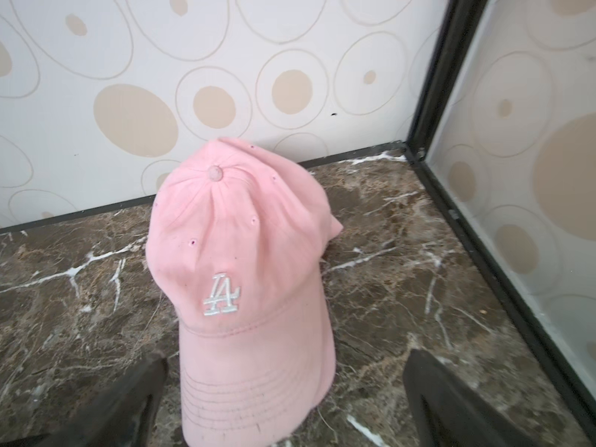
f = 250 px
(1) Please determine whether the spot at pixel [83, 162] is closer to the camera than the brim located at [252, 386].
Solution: no
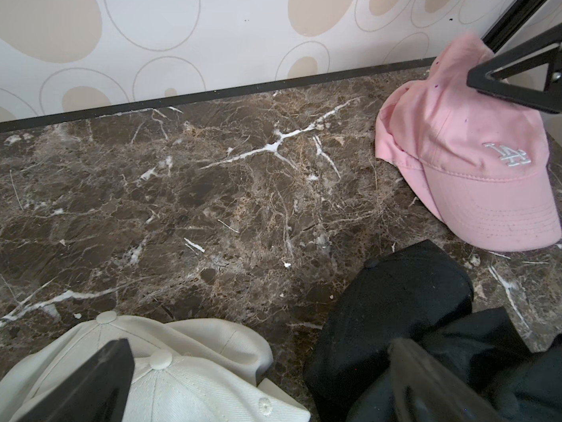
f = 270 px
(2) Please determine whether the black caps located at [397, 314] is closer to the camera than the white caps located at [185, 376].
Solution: no
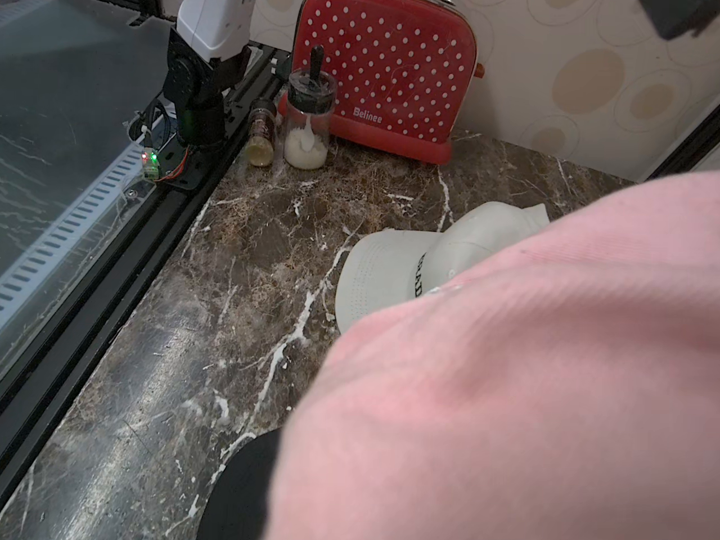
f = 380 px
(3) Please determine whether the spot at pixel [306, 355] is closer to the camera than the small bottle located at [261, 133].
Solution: yes
